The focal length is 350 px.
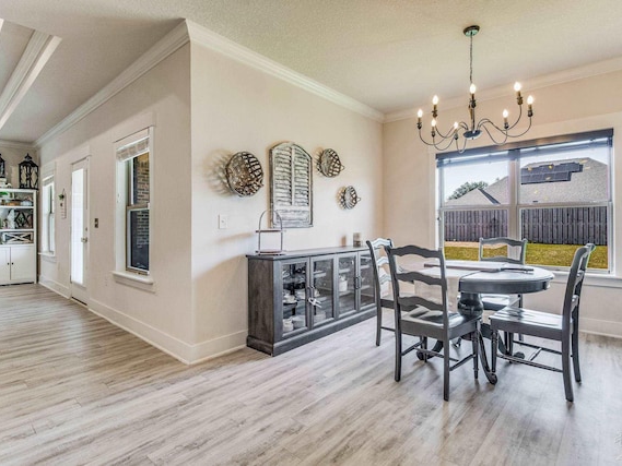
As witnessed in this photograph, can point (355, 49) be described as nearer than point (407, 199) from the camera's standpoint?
Yes

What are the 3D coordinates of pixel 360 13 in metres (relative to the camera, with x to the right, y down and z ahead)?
(0.38, -1.67, 2.63)

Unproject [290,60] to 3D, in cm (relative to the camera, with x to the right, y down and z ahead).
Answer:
(-20, -169, 344)

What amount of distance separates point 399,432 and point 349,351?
1.22 metres

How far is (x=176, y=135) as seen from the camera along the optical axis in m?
3.08

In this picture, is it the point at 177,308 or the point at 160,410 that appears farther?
the point at 177,308

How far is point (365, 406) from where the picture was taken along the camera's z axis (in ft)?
7.15

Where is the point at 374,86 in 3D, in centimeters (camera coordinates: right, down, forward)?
(75, -171, 406)

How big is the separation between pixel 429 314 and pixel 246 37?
2755 millimetres

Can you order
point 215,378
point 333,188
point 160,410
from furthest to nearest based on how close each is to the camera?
point 333,188 → point 215,378 → point 160,410

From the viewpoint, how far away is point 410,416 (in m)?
2.05

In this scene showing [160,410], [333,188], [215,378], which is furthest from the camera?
[333,188]

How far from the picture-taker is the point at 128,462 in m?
1.73

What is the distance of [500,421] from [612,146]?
3.14m

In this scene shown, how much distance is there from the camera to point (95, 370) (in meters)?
2.83

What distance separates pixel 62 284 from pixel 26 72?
10.6 feet

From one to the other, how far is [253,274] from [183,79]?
1787 millimetres

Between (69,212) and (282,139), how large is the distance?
3.79 m

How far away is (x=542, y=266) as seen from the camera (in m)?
3.89

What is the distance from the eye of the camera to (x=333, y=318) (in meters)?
3.66

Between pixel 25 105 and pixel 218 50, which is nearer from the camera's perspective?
pixel 218 50

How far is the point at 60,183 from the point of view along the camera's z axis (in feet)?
18.8

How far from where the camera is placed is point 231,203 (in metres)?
3.20
